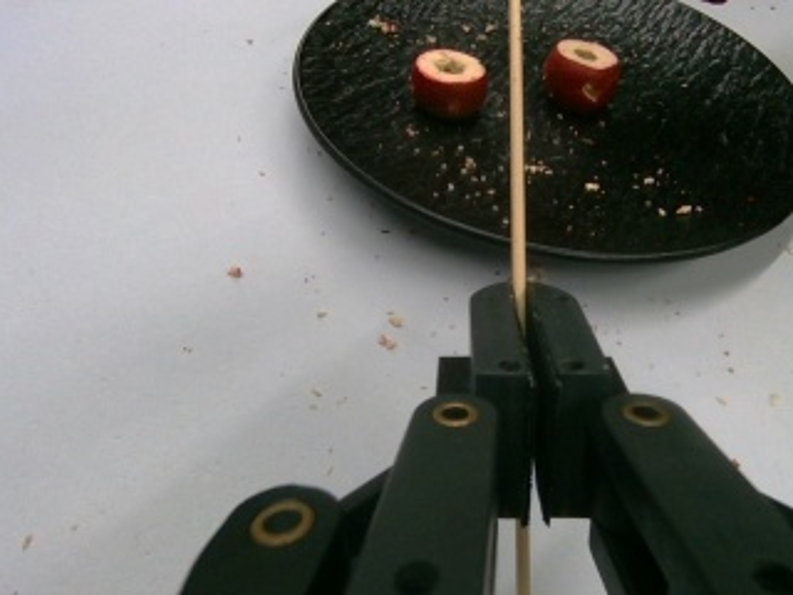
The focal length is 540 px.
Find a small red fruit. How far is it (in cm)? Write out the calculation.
Location: (449, 78)
Opposite edges: (412, 84), (486, 84)
Apparent size = 486 - 412 = 74 px
Physical size ≈ 2.8 cm
Distance from the camera = focal length · physical size / apparent size = 540 · 2.8 / 74 = 20.4 cm
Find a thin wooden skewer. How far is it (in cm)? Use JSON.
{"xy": [519, 301], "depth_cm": 9.7}
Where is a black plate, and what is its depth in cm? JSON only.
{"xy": [672, 177], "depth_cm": 20.2}
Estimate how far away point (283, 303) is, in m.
0.164
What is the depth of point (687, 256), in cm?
16.2
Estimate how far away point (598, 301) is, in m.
0.177
